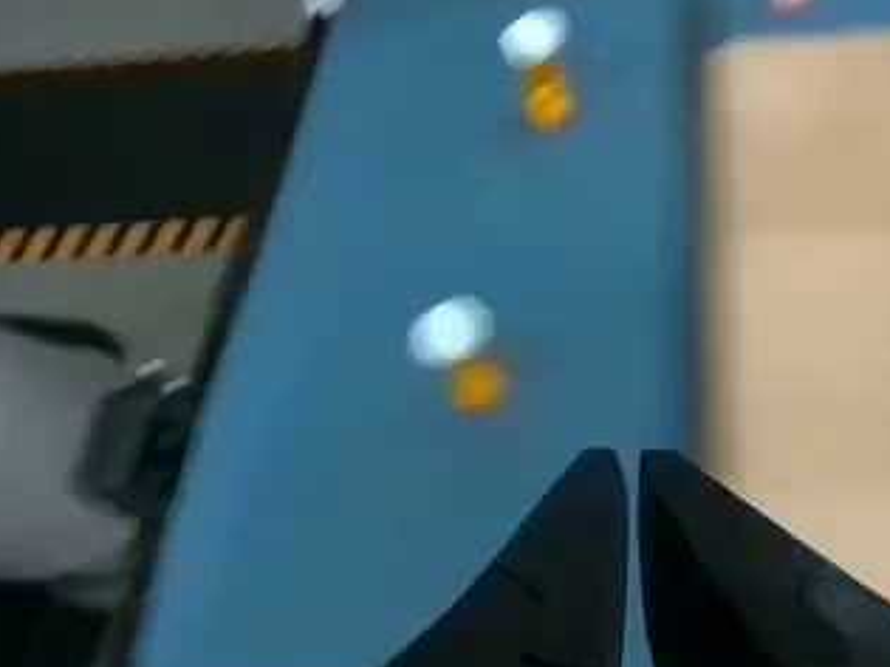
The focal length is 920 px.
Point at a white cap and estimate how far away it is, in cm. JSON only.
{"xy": [529, 38], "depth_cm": 44.9}
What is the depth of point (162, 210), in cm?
167.3
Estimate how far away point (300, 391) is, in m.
0.44
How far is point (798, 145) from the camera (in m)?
0.28
